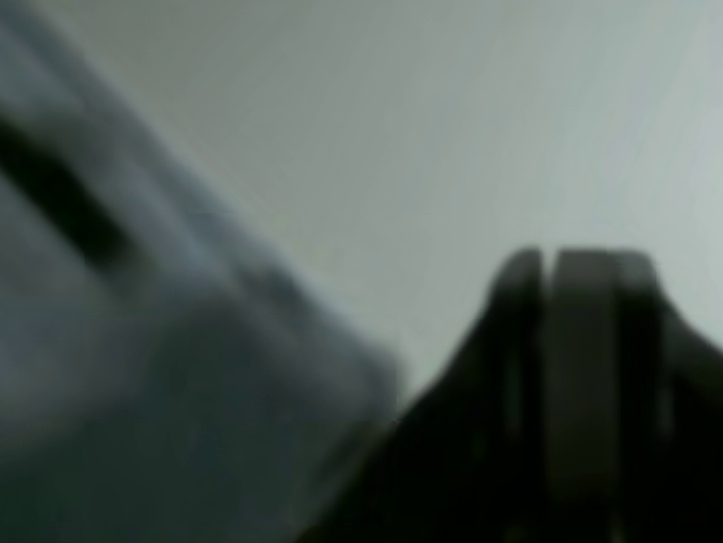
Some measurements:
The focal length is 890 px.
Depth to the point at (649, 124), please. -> Somewhere near 14.3 cm.
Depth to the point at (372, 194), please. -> Somewhere near 14.9 cm.
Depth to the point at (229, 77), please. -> Somewhere near 15.4 cm.
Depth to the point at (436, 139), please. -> Somewhere near 14.9 cm.
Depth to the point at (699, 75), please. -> Somewhere near 14.3 cm.
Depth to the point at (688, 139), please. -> Somewhere near 14.2 cm.
